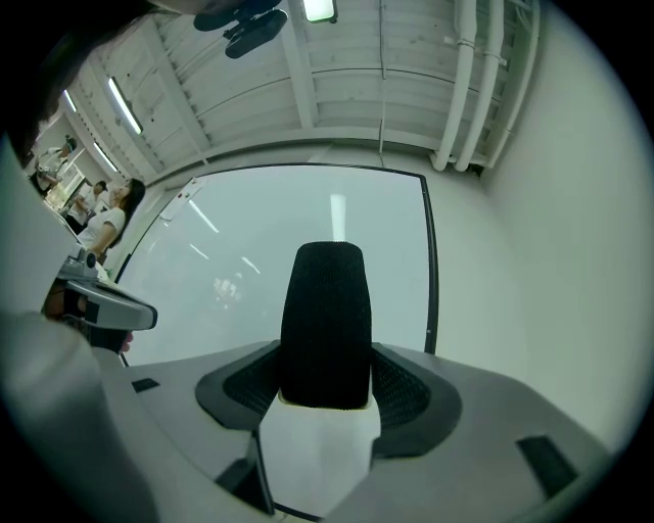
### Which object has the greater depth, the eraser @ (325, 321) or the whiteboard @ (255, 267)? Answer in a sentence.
The more distant is the whiteboard.

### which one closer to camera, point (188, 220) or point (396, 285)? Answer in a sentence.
I'd say point (396, 285).

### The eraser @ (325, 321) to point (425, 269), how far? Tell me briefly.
About 0.265 m apart.

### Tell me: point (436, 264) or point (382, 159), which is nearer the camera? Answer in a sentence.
Pretty sure it's point (436, 264).

